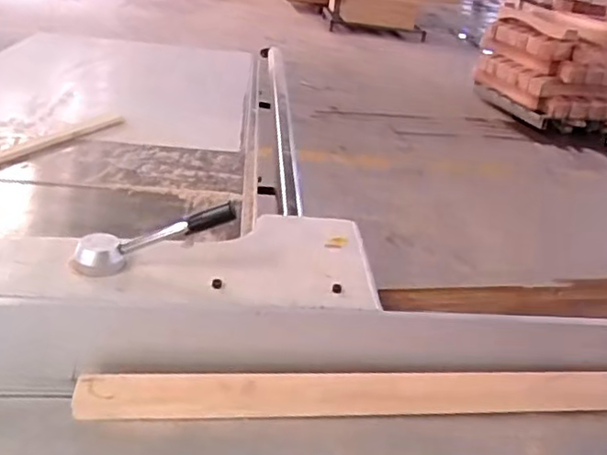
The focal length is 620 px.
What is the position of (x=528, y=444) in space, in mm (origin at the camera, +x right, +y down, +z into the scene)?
(204, 197, 549)

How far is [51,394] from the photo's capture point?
558mm

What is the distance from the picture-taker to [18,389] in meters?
0.558

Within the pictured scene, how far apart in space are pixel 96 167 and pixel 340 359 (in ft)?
1.967

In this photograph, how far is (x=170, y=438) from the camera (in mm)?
524

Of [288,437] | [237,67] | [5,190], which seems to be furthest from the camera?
[237,67]

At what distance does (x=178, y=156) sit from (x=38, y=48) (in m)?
0.856

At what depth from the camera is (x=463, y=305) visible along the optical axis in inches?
52.09

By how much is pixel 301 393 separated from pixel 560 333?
257 mm

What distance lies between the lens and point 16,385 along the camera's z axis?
0.560 m

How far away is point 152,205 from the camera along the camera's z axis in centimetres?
90.4

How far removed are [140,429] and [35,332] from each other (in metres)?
0.123

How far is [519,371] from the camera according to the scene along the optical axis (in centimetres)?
58.7

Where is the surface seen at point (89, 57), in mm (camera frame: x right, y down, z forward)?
(-579, -465, 1720)

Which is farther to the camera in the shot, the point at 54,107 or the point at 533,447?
the point at 54,107

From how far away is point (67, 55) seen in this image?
1.716 m

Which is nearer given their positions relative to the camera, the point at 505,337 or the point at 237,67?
the point at 505,337

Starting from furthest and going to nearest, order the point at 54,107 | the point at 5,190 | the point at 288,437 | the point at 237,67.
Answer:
the point at 237,67 → the point at 54,107 → the point at 5,190 → the point at 288,437

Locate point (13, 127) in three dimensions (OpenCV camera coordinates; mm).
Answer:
(-507, -176, 1124)

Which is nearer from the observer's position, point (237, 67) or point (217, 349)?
point (217, 349)

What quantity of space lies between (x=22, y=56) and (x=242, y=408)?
55.06 inches

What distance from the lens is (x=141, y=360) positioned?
572mm

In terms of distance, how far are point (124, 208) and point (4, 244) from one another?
0.244 meters
